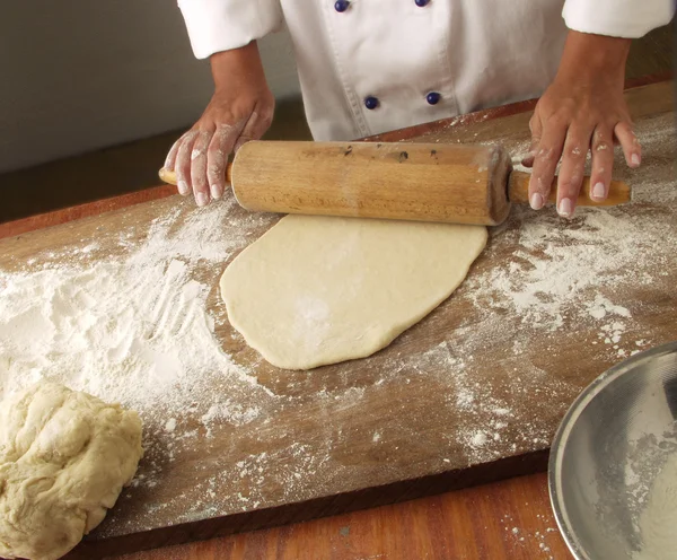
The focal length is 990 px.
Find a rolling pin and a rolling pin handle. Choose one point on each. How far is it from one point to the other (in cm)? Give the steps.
Rolling pin: pixel (384, 181), depth ≈ 92.9 cm
Rolling pin handle: pixel (583, 195), depth ≈ 89.1 cm
Gap across the image ≈ 17.9 cm
Depth gap = 92.9 - 89.1 = 3.8 cm
Straight-line distance = √(gap across the image² + depth gap²) = √(17.9² + 3.8²) = 18.3 cm
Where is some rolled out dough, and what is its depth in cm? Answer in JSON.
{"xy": [342, 283], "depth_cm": 92.7}
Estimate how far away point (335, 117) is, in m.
1.184
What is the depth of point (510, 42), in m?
1.056
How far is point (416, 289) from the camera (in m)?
0.905
